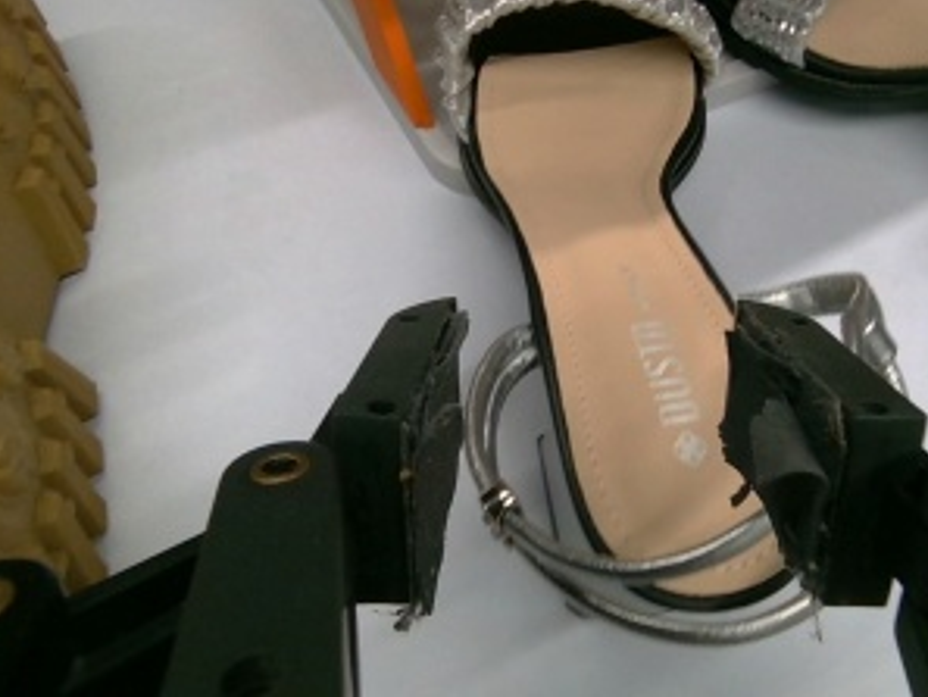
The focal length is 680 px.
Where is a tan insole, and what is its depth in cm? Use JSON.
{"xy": [582, 110], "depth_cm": 22.6}
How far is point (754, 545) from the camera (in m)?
0.128
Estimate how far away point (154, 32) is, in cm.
28.1
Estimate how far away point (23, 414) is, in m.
0.157
